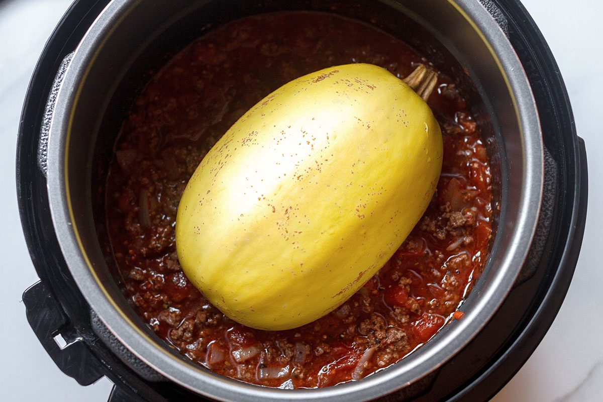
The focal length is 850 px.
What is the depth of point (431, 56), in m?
0.522
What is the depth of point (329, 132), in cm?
45.1
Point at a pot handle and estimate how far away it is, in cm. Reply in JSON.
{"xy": [59, 336], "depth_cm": 48.5}
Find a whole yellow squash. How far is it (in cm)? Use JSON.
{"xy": [308, 196], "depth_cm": 44.9}
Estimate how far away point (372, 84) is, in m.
0.470
